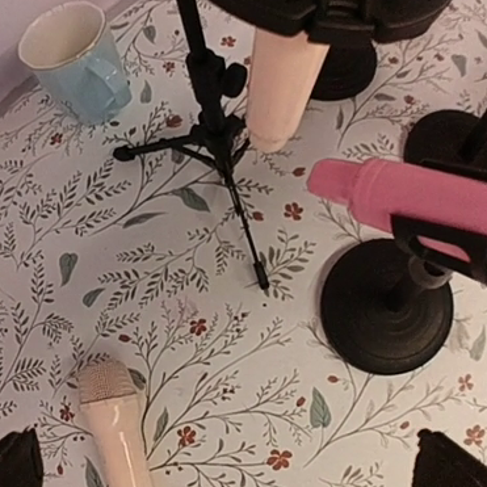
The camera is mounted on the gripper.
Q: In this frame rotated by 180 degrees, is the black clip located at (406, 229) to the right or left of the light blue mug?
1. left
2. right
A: 1
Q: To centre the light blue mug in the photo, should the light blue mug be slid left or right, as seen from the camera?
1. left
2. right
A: 2
